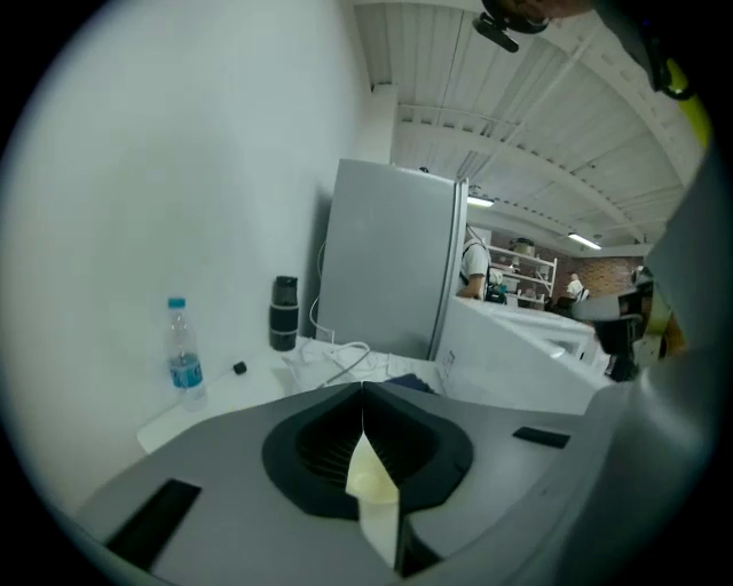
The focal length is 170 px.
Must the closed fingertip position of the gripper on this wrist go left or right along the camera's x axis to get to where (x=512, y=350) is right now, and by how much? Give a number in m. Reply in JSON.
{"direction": "right", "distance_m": 0.206}

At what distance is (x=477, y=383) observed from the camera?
27.7 cm

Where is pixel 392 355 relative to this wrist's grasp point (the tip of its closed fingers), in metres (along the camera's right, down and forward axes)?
(0.087, 0.183, 0.517)

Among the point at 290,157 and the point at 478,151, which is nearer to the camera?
the point at 290,157

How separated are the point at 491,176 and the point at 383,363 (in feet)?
10.699

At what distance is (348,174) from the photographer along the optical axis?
1.956 ft

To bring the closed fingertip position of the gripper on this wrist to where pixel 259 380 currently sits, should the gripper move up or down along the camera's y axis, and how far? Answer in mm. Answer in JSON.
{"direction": "down", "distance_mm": 178}

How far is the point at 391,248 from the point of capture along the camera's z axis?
64.4 centimetres

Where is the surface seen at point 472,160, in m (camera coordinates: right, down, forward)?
(1.523, -1.916, 1.920)

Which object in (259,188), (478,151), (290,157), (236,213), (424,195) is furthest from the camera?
(478,151)

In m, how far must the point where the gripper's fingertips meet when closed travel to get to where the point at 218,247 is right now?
0.420

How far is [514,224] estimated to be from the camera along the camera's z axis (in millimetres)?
2971

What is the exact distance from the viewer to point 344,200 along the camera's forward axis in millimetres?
613

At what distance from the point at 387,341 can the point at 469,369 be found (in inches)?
15.56

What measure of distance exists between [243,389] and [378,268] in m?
0.573

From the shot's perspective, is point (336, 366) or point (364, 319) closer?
point (336, 366)

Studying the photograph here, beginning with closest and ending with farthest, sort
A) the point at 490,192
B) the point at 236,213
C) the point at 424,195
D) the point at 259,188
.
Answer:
1. the point at 236,213
2. the point at 259,188
3. the point at 424,195
4. the point at 490,192

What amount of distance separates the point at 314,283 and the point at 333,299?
214 millimetres

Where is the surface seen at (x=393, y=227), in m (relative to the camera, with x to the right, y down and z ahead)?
(0.100, -0.251, 0.632)

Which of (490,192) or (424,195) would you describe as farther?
(490,192)

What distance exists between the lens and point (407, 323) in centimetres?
68.6

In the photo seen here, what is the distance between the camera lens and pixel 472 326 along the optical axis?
350mm

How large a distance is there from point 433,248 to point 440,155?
242.7 centimetres

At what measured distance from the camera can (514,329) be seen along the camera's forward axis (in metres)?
0.217

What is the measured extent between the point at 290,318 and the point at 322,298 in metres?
0.164

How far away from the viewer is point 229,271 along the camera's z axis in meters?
0.352

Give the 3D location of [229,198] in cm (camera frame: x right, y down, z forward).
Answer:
(-31.2, -21.5, 30.4)
